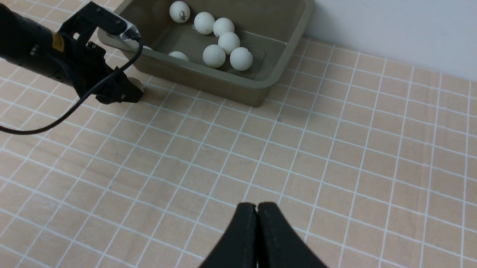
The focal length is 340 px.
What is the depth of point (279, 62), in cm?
49.3
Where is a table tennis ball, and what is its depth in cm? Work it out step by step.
Position in the image: (214, 53)
Endpoints: (202, 56), (225, 56)
Size in pixels = 225 - 202 = 23 px
Actual size ~ 3.9 cm
Depth = focal length * actual size / size in pixels = 340 * 3.9 / 23 = 57.7 cm
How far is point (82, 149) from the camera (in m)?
0.525
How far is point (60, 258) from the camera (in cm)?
43.9
